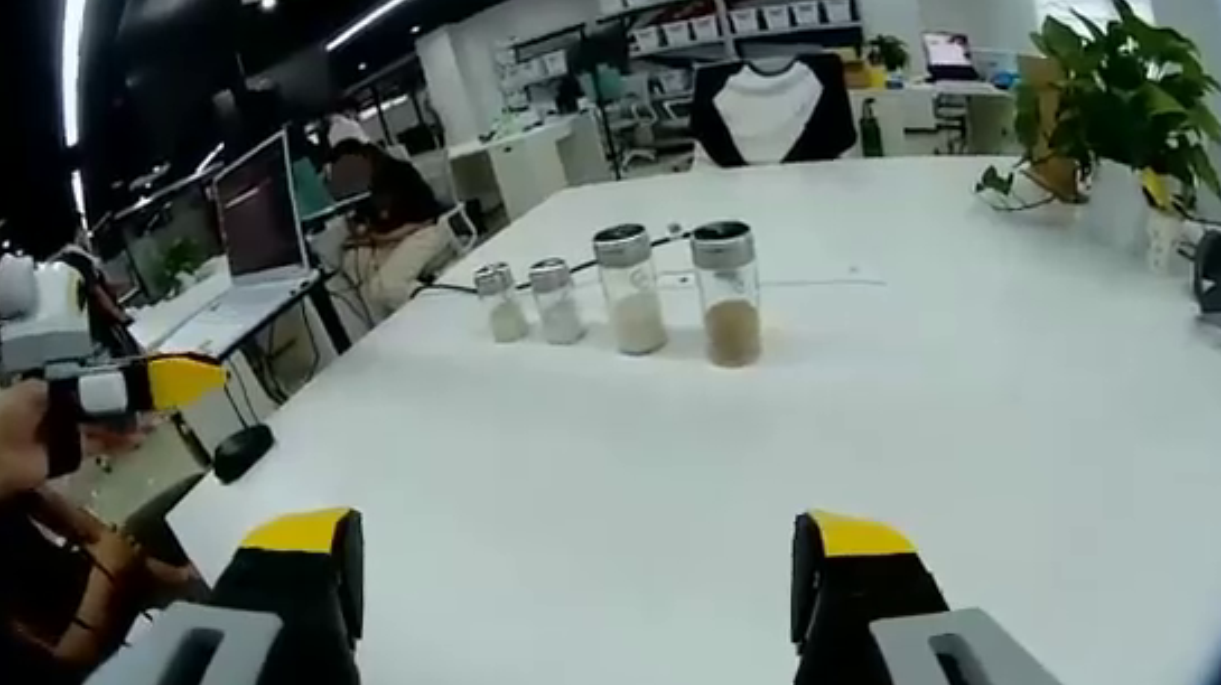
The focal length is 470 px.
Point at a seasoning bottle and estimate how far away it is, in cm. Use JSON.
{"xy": [619, 249], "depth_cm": 42.7}
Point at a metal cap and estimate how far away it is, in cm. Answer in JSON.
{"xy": [724, 245], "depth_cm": 37.0}
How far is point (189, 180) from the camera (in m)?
3.681
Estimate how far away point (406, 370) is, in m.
0.575
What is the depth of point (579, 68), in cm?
359.5
